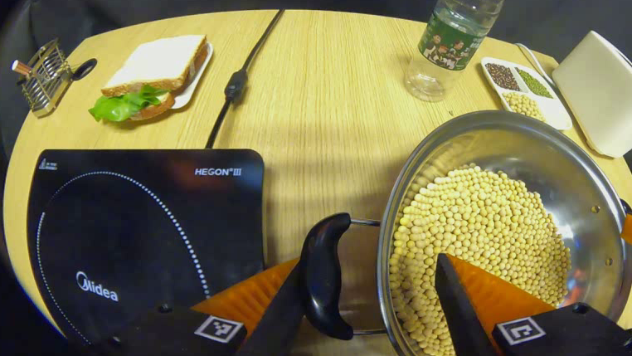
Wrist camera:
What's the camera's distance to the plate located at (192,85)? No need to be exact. approximately 0.23 m
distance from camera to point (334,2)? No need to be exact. approximately 0.36 m
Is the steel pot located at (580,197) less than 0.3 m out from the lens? yep
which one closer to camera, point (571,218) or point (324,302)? point (324,302)
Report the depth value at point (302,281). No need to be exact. approximately 0.12 m
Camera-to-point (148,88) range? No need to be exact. approximately 0.19 m
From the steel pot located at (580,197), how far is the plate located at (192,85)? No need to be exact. approximately 0.39 m
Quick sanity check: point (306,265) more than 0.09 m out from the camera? yep
